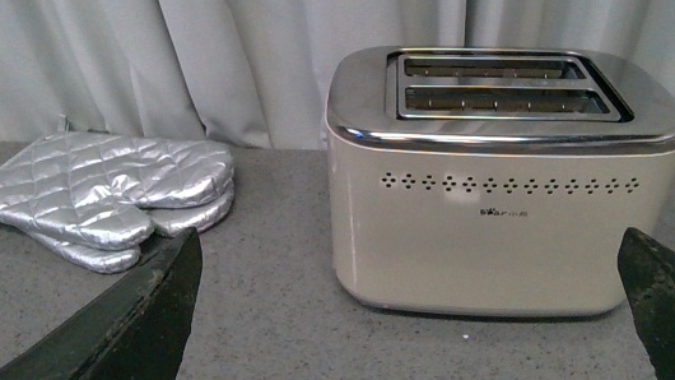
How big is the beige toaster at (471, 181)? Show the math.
Real size ≈ 23.1 cm
Opposite edges: (330, 179), (669, 185)
Size in the image = √((669 - 330)² + (185 - 179)²) = 339 px
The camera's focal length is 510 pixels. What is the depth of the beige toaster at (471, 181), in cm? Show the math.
Depth = focal length · real size / size in the image = 510 · 23.1 / 339 = 34.8 cm
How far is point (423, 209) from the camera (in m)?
0.347
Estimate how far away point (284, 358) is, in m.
0.386
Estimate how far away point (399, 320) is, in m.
0.415
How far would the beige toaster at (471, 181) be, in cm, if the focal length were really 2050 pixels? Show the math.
Depth = focal length · real size / size in the image = 2050 · 23.1 / 339 = 139.7 cm
